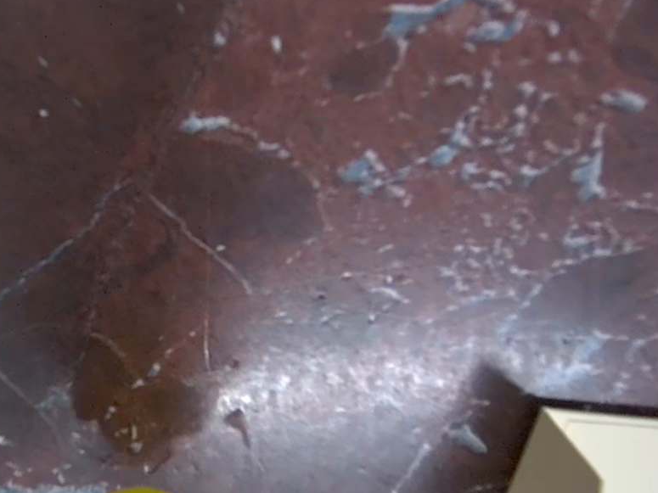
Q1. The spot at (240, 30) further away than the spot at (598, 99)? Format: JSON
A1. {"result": false}

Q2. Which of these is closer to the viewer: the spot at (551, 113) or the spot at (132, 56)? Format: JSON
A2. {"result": "spot at (132, 56)"}

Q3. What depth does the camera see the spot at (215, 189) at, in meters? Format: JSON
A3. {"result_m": 0.097}

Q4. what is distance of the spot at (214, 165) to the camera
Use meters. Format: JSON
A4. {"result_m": 0.095}

